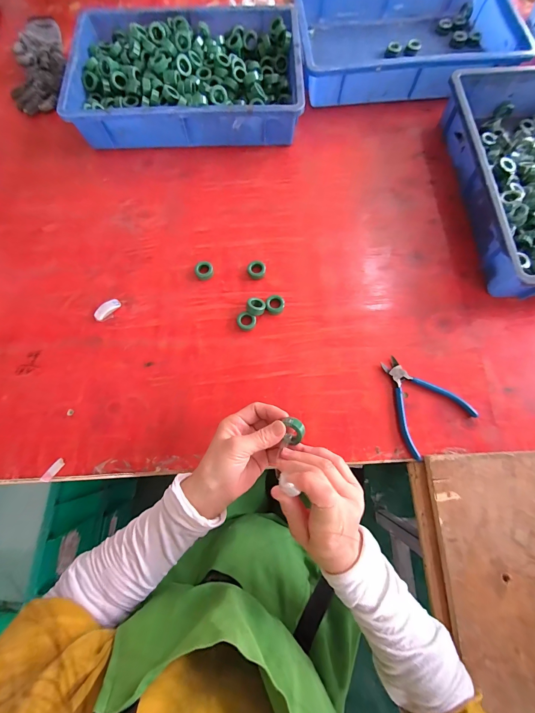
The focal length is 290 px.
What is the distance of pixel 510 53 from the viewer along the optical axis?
0.557m

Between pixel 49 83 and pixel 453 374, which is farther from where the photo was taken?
pixel 49 83

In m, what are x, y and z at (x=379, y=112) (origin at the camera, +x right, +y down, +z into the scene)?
(0.241, -0.527, 0.632)

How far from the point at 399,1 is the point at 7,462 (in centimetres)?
120.2

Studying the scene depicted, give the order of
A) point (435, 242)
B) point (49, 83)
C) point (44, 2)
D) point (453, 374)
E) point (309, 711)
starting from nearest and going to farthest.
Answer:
point (309, 711) < point (453, 374) < point (435, 242) < point (49, 83) < point (44, 2)

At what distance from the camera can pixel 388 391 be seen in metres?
0.450

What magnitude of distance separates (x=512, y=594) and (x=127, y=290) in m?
0.699

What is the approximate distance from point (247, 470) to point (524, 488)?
1.259 ft

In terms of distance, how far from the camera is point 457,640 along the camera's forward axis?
1.187 feet

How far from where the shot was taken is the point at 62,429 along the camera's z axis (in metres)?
0.436

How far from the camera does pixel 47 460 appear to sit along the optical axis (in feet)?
1.394

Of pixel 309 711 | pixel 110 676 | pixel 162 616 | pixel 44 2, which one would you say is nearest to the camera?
pixel 110 676

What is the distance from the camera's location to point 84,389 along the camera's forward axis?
0.452 m

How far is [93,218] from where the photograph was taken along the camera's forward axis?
1.791 feet

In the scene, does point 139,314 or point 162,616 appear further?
point 139,314

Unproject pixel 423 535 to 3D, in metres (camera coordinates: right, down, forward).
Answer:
(0.217, 0.248, 0.407)

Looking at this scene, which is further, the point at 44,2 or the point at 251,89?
the point at 44,2

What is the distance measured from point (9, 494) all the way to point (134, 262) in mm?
843

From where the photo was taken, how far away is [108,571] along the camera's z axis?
31.9 centimetres

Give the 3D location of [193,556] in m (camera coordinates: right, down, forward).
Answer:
(-0.110, 0.299, 0.439)

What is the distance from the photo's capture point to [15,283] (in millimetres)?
500

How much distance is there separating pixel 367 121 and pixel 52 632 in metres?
0.918

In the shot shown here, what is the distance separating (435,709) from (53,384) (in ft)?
1.978
